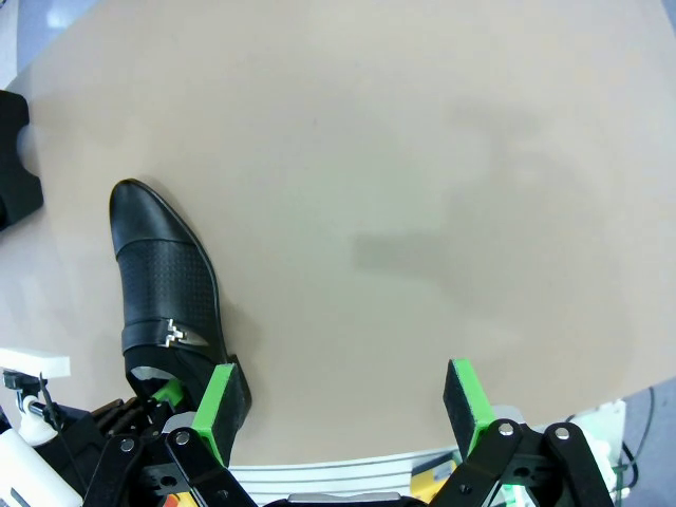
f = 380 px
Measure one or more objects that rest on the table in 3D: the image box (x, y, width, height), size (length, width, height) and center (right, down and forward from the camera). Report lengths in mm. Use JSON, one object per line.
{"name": "black leather shoe", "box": [110, 180, 127, 230], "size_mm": [208, 85, 91], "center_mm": [-164, 30, 325]}

